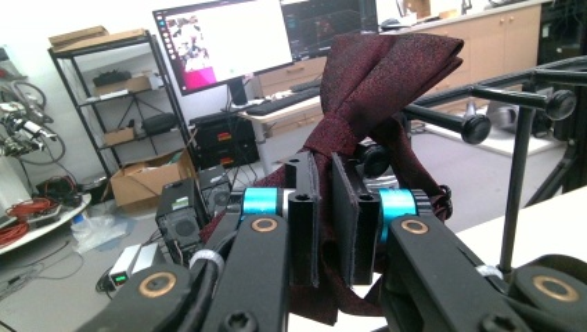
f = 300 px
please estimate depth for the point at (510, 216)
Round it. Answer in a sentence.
From where the picture was taken, the point at (510, 216) is about 22 centimeters away.
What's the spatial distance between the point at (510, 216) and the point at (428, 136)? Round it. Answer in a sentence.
The distance from the point at (510, 216) to the point at (428, 136) is 242 centimeters.
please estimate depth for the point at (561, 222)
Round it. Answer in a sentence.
Measured from the camera, the point at (561, 222) is 34 centimeters away.
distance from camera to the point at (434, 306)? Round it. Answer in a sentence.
The z-distance from the camera to the point at (434, 306) is 5 centimeters.
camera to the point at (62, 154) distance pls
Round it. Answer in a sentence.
From the viewpoint of this photo, the point at (62, 154) is 258 centimeters away.
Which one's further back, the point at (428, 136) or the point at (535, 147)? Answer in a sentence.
Between the point at (428, 136) and the point at (535, 147), the more distant from the lens is the point at (428, 136).
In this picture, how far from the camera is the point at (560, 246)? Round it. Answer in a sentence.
The depth of the point at (560, 246) is 30 centimeters.
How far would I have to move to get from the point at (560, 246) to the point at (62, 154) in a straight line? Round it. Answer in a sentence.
The segment joining the point at (560, 246) and the point at (62, 154) has a length of 322 centimeters.
